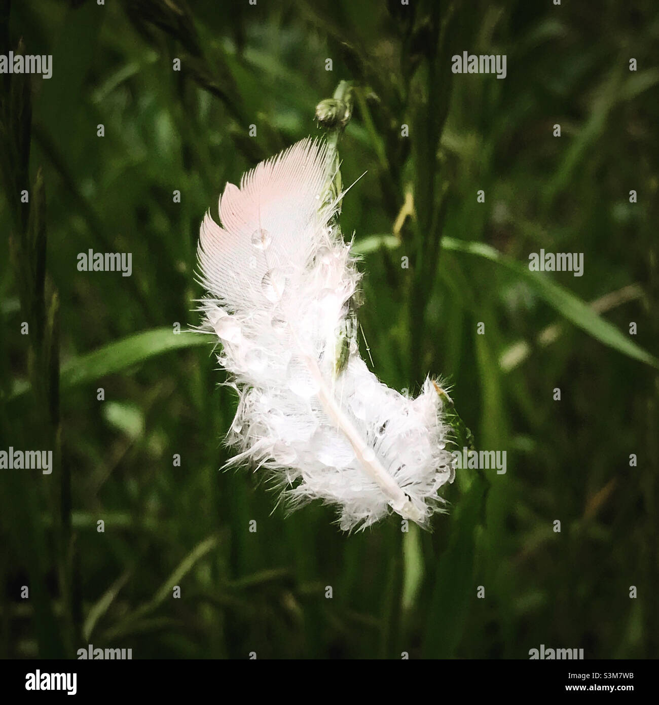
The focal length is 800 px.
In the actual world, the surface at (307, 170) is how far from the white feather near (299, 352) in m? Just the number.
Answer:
0.021
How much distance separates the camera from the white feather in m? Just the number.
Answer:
0.090
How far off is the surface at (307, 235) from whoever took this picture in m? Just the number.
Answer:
0.092
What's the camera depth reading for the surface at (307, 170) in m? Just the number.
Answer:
0.091
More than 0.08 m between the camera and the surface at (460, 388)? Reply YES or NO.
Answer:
YES.
